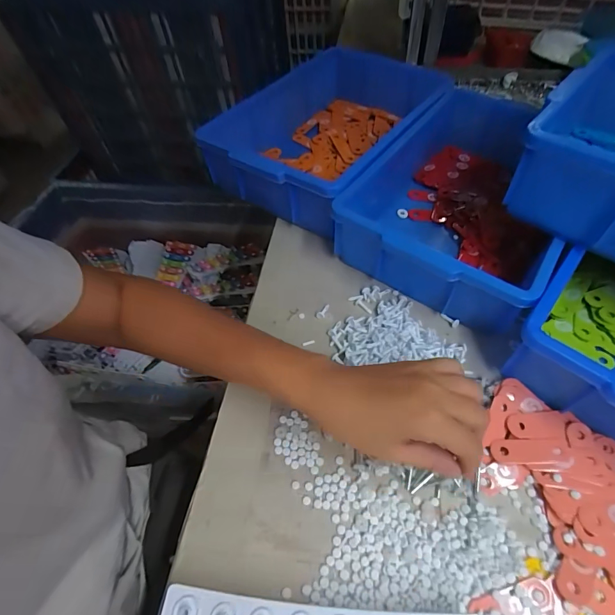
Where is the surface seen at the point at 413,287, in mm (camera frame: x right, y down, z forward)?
(132, -25, 454)

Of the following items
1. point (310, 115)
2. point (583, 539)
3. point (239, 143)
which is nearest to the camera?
point (583, 539)

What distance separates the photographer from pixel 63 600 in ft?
0.920

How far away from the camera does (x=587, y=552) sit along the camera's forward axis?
0.291m

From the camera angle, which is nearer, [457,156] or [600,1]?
[457,156]

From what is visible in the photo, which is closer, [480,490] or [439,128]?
[480,490]

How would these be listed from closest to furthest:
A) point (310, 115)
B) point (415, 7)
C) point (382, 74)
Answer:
point (382, 74)
point (310, 115)
point (415, 7)

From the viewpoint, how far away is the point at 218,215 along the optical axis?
111.1 cm

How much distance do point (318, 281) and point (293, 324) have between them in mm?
70

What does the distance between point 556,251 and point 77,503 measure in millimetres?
496

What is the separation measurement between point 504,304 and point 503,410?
107 millimetres

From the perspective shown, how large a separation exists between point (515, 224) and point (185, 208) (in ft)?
2.968

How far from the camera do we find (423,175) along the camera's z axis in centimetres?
59.7

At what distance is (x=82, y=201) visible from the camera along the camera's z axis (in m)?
1.121

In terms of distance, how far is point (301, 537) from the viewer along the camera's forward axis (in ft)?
1.038

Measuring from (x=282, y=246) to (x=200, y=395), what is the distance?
358mm

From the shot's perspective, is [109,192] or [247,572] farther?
[109,192]

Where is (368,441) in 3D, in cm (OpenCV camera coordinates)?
(4.7, 10.1, 27.5)

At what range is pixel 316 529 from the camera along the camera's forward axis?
1.048 ft

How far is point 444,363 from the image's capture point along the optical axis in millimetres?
305

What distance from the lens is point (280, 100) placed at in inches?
26.09

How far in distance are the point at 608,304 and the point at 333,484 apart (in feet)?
1.236

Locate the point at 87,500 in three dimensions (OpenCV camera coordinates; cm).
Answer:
(-18.2, 16.0, 31.1)
